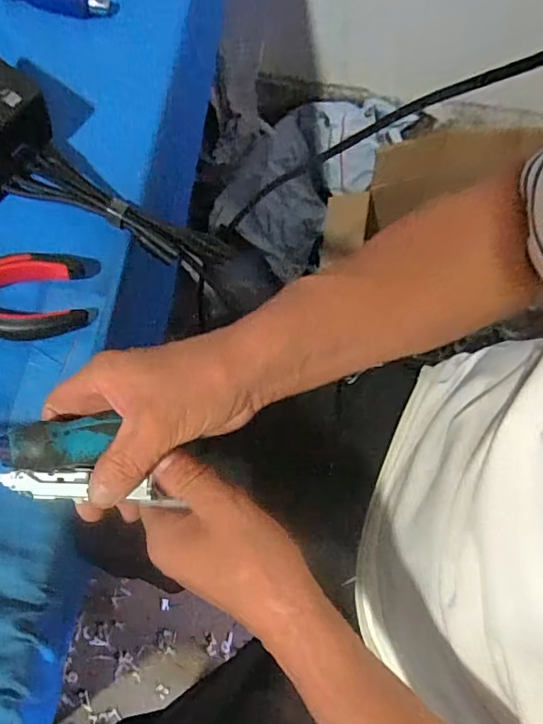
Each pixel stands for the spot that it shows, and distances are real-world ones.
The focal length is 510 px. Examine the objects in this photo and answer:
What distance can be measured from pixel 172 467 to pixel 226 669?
26.4 centimetres

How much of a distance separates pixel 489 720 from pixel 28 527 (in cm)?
32.1

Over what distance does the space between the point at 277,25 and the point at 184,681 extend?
103.7 cm

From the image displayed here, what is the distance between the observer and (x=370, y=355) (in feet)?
1.129

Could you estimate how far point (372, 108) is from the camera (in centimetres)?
96.7

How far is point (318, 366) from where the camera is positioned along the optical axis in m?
0.315

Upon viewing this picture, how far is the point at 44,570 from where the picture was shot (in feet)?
0.878

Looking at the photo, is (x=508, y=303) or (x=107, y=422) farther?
(x=508, y=303)

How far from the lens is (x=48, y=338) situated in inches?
13.15

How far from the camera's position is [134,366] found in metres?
0.270

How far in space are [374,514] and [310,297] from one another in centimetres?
19.7

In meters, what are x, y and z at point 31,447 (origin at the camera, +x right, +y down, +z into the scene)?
(-0.129, 0.046, 0.246)

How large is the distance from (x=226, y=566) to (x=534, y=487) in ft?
0.571

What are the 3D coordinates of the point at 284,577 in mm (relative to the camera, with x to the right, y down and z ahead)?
(6, 108, 239)

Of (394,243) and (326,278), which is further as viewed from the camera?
(394,243)

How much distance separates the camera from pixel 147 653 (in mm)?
790

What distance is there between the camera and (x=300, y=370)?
0.306 meters

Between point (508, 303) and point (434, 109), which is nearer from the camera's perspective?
point (508, 303)

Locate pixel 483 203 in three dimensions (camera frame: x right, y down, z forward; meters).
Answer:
(0.118, -0.085, 0.376)

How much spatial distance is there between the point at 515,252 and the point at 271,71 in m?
0.690

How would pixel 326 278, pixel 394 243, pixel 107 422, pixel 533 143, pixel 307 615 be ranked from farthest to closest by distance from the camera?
1. pixel 533 143
2. pixel 394 243
3. pixel 326 278
4. pixel 107 422
5. pixel 307 615

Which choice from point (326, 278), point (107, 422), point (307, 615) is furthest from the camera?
point (326, 278)

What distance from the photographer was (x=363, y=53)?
0.947 m
